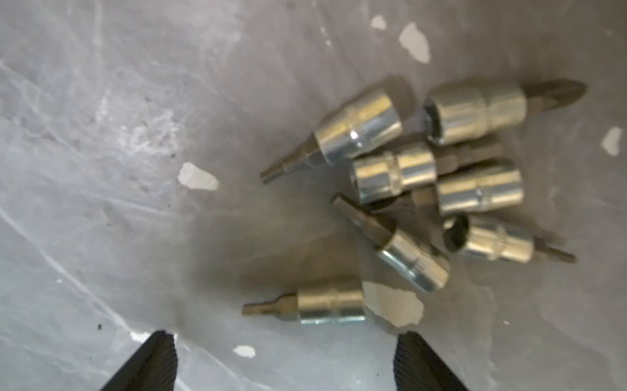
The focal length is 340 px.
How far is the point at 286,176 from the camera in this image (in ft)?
0.28

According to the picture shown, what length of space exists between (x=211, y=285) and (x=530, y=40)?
9.9 cm

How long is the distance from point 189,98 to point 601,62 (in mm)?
95

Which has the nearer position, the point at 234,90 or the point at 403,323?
the point at 234,90

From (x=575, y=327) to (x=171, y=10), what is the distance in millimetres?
141

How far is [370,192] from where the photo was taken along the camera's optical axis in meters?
0.08

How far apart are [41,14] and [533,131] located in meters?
0.12

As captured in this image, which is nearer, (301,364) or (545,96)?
(545,96)

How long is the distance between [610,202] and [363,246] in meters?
0.07

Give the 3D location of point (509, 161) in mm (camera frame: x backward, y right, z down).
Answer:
(-85, 46, -8)

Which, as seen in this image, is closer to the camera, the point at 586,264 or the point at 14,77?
the point at 14,77

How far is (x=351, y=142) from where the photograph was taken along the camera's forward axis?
2.97 inches

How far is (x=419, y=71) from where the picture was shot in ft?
0.26

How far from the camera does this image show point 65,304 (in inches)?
3.89

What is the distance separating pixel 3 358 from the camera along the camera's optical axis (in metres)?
0.11

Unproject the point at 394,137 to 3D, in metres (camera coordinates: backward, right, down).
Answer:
(-0.083, 0.019, -0.013)

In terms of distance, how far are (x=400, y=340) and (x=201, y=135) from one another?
0.264 feet

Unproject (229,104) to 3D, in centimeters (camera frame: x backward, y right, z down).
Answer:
(-7.8, -2.0, -2.1)

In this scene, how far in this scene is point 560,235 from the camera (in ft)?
0.33

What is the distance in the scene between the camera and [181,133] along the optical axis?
8.0cm

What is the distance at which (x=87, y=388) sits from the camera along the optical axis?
114 millimetres
